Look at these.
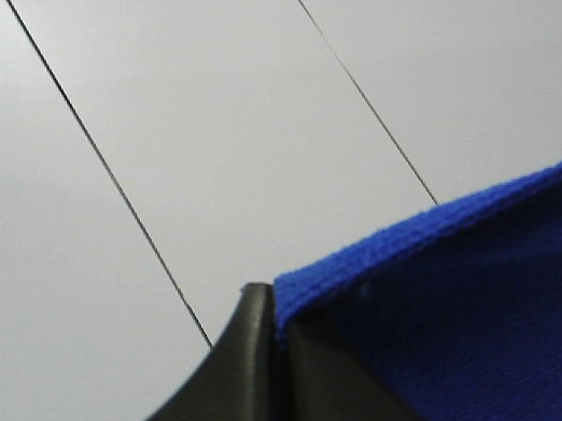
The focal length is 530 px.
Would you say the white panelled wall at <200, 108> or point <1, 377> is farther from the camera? The white panelled wall at <200, 108>.
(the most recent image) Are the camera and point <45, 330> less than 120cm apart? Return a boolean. True
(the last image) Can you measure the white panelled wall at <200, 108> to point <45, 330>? 36.2cm.
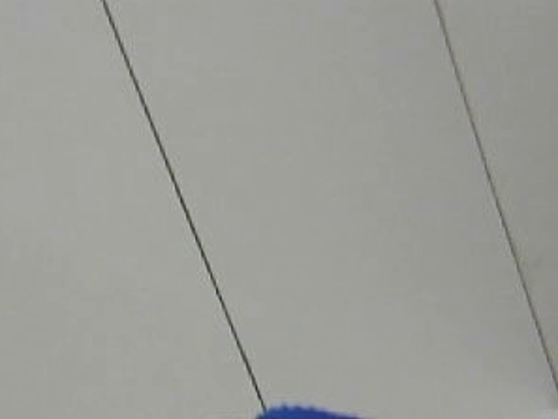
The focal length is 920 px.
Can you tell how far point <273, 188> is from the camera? 108.0cm.
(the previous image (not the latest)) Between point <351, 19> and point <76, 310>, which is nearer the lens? Point <76, 310>.
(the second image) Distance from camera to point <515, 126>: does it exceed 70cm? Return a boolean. True
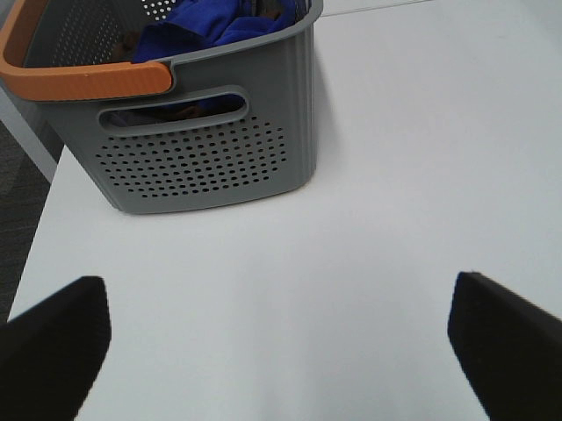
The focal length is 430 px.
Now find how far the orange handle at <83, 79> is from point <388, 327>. 30.5cm.
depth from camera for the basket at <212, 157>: 39.8cm.
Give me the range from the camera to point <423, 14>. 66.9cm.
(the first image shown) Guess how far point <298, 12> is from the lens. 81.3cm.
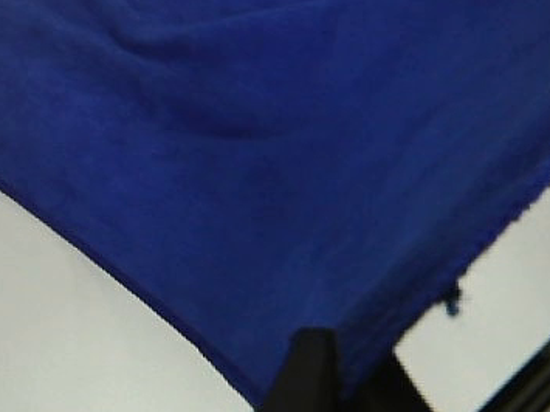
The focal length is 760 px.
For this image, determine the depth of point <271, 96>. 47.8cm.
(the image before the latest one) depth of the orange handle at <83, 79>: 31.1cm.
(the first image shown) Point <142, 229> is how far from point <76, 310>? 13.1cm.
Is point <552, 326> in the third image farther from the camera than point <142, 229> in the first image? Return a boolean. False
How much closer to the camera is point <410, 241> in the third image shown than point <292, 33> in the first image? 39.3cm.
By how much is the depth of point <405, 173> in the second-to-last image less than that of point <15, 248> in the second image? 47.4cm.
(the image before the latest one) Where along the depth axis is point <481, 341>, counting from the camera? 10.7cm.
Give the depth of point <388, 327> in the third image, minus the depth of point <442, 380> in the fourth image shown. -8.9cm.
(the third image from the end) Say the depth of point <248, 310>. 107.1cm.
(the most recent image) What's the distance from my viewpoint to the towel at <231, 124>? 47.7cm.
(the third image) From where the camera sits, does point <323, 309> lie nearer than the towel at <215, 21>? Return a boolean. True
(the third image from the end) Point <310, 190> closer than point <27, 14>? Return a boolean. False
